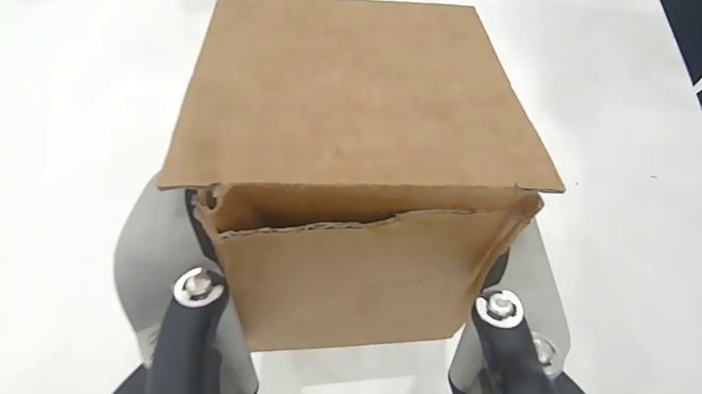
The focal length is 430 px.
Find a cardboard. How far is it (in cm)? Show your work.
Position in the image: (363, 158)
Edges: (162, 169), (561, 183)
Size in pixels = √((561 − 162)² + (183 − 169)²) = 399 px
Actual size ≈ 8.7 cm
Depth = focal length × actual size / size in pixels = 430 × 8.7 / 399 = 9.4 cm
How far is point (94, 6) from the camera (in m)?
0.33
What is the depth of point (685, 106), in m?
0.30
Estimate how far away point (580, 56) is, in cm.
32.0
